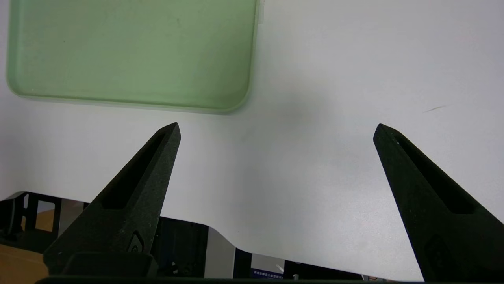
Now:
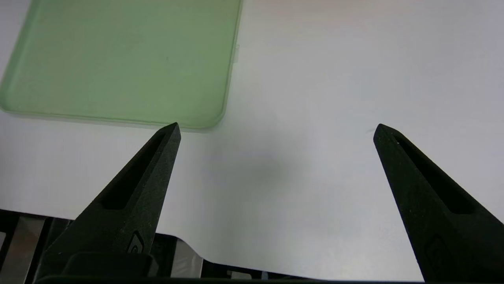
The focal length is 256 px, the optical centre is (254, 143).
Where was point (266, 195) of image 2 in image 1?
[301, 185]
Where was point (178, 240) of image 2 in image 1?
[209, 228]
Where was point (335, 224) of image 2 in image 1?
[379, 217]
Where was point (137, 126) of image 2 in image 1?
[153, 108]
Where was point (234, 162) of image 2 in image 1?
[264, 148]
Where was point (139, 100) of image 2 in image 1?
[152, 77]
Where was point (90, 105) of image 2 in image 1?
[101, 84]
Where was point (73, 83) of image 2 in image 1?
[79, 59]
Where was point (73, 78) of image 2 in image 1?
[78, 53]
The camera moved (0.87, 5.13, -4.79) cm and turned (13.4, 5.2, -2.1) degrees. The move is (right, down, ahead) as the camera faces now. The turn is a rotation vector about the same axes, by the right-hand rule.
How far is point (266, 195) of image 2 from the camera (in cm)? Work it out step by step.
Same point in image 1: (301, 185)
Lens distortion: small
With the camera's turn undone = (301, 185) rotated by (-13.4, -5.2, 2.1) degrees = (277, 251)
Parallax in y = 251 - 195 = 56 px
Pixels from centre = 251 - 143 = 108 px
Depth = (focal length * move down - pixels from centre * move ahead) / parallax = (256 * 5.13 - 108 * (-4.79)) / 56 = (1313.28 - (-517.32)) / 56 = 1830.6 / 56 = 32.7 cm
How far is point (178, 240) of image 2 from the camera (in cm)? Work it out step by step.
Same point in image 1: (209, 228)
Lens distortion: small
With the camera's turn undone = (209, 228) rotated by (-13.4, -5.2, 2.1) degrees = (173, 302)
Parallax in y = 302 - 240 = 62 px
Pixels from centre = 302 - 143 = 159 px
Depth = (focal length * move down - pixels from centre * move ahead) / parallax = (256 * 5.13 - 159 * (-4.79)) / 62 = (1313.28 - (-761.61)) / 62 = 2074.89 / 62 = 33.5 cm
